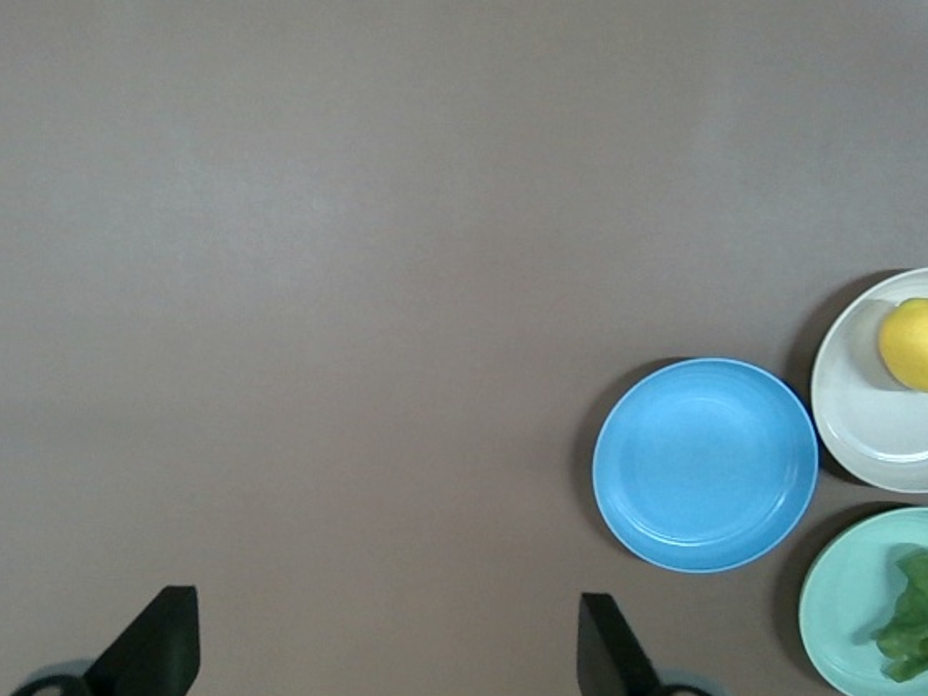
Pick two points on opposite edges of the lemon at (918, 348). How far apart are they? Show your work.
True size ~ 7.6 cm
Opposite edges: (918, 298), (918, 390)
Size in pixels = 390 - 298 = 92 px
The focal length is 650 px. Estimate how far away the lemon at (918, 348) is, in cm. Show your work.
Distance from the camera = focal length * true size / size in pixels = 650 * 7.6 / 92 = 53.7 cm
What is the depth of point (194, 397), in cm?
60.5
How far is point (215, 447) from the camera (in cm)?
61.2
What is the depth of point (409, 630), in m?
0.630
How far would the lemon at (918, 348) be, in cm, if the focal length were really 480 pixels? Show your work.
Distance from the camera = focal length * true size / size in pixels = 480 * 7.6 / 92 = 39.7 cm
